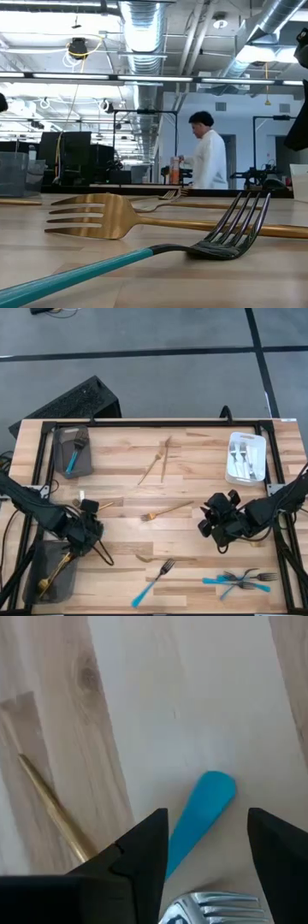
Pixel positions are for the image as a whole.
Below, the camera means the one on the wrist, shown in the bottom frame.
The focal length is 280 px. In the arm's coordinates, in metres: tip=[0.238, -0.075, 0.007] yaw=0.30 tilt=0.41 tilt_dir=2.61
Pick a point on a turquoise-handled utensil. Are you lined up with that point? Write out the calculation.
Turquoise-handled utensil: pixel (198, 815)
Where the gripper would land: (214, 814)
Gap right in the picture ≈ -0.008 m
Gap up in the picture ≈ -0.001 m
Picture right, in the arm's axes = (cos(yaw), sin(yaw)) = (cos(0.30), sin(0.30)) = (0.955, 0.296)
Picture up, in the arm's axes = (-sin(yaw), cos(yaw)) = (-0.296, 0.955)
Move = gap right · picture right + gap up · picture up = -0.008 · (0.955, 0.296) + (-0.001) · (-0.296, 0.955) = (-0.007, -0.003) m
Target = tip + move = (0.238, -0.075) + (-0.007, -0.003) = (0.231, -0.078) m
Distance to move = √((-0.007)² + (-0.003)²) = 0.008 m
Lined up (within 0.02 m)? 0.008 < 0.02, so yes
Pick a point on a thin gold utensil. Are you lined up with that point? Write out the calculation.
Thin gold utensil: pixel (54, 810)
Where the gripper would land: (214, 814)
Gap right in the picture ≈ -0.091 m
Gap up in the picture ≈ -0.004 m
Picture right, in the arm's axes = (cos(yaw), sin(yaw)) = (cos(0.30), sin(0.30)) = (0.955, 0.296)
Picture up, in the arm's axes = (-sin(yaw), cos(yaw)) = (-0.296, 0.955)
Move = gap right · picture right + gap up · picture up = -0.091 · (0.955, 0.296) + (-0.004) · (-0.296, 0.955) = (-0.086, -0.031) m
Target = tip + move = (0.238, -0.075) + (-0.086, -0.031) = (0.152, -0.106) m
Distance to move = √((-0.086)² + (-0.031)²) = 0.091 m
Lined up (within 0.02 m)? 0.091 ≥ 0.02, so no
